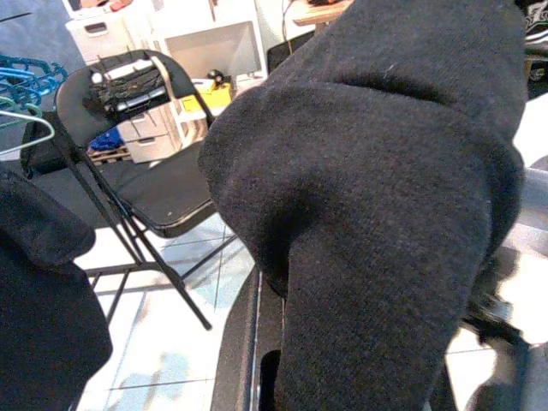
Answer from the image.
Input: How far back from the lens is the point at x=50, y=246? Answer in cm.
Output: approx. 57.7 cm
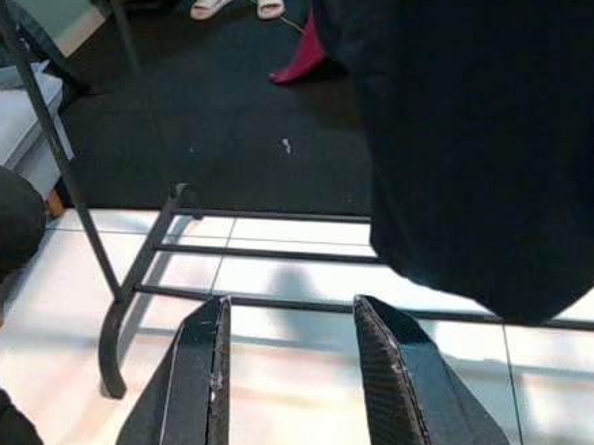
Input: How far back from the lens is the point at x=181, y=393? Answer in cm.
Output: approx. 7.8 cm
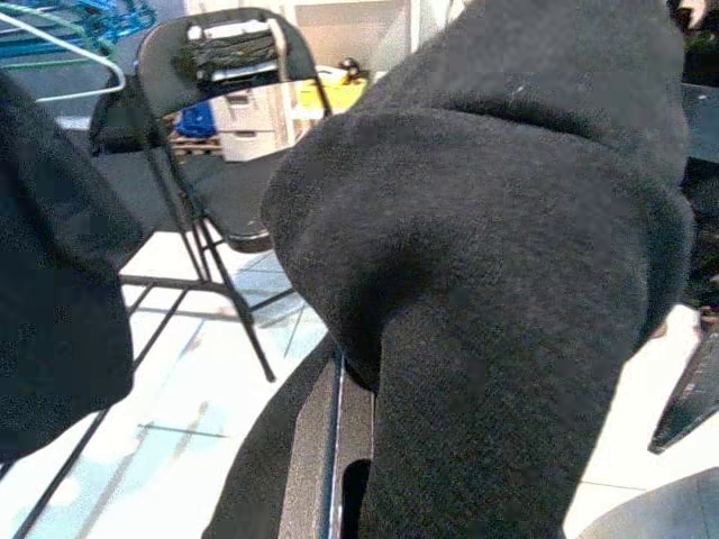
Input: How far back from the lens is the point at x=371, y=501? Answer in cm.
Output: approx. 6.4 cm
